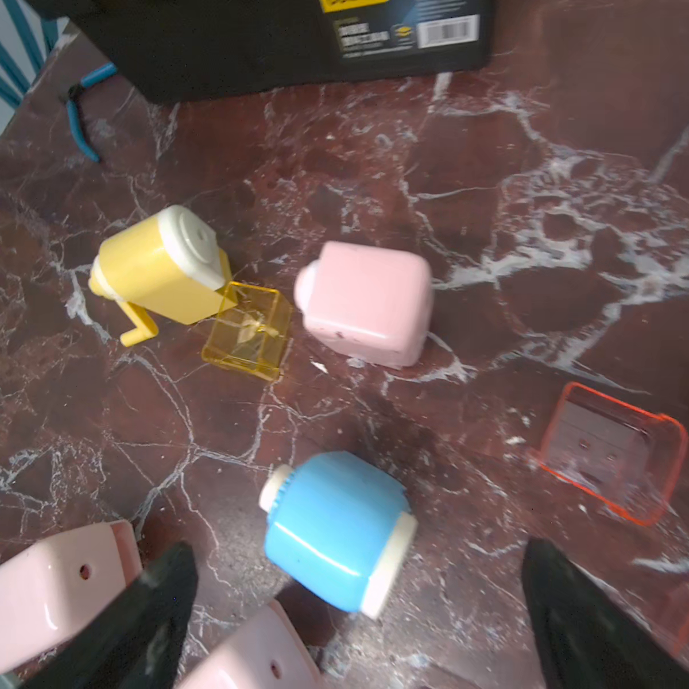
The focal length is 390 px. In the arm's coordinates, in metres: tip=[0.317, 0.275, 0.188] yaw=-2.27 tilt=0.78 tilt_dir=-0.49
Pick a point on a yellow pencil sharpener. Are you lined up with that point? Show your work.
Yellow pencil sharpener: pixel (246, 345)
Spot straight below the gripper: (402, 513)
Offset right in the image ~ -0.129 m
Offset up in the image ~ 0.107 m
Image right, in the arm's axes = (cos(yaw), sin(yaw)) = (cos(-2.27), sin(-2.27)) = (-0.644, -0.765)
Image up, in the arm's axes = (-sin(yaw), cos(yaw)) = (0.765, -0.644)
Move = offset right * image right + offset up * image up = -0.129 * (-0.644, -0.765) + 0.107 * (0.765, -0.644) = (0.165, 0.030) m
New position = tip + move = (0.317, 0.275) + (0.165, 0.030) = (0.482, 0.305) m
Distance to move = sqrt(0.165**2 + 0.030**2) = 0.168 m
Lined up (within 0.02 m)? 0.168 >= 0.02, so no
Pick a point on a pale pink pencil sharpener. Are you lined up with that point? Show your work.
Pale pink pencil sharpener: pixel (35, 601)
Spot straight below the gripper: (402, 513)
Offset right in the image ~ -0.206 m
Offset up in the image ~ -0.049 m
Image right, in the arm's axes = (cos(yaw), sin(yaw)) = (cos(-2.27), sin(-2.27)) = (-0.644, -0.765)
Image up, in the arm's axes = (-sin(yaw), cos(yaw)) = (0.765, -0.644)
Move = offset right * image right + offset up * image up = -0.206 * (-0.644, -0.765) + (-0.049) * (0.765, -0.644) = (0.095, 0.189) m
New position = tip + move = (0.317, 0.275) + (0.095, 0.189) = (0.412, 0.464) m
Distance to move = sqrt(0.095**2 + 0.189**2) = 0.212 m
Lined up (within 0.02 m)? 0.212 >= 0.02, so no
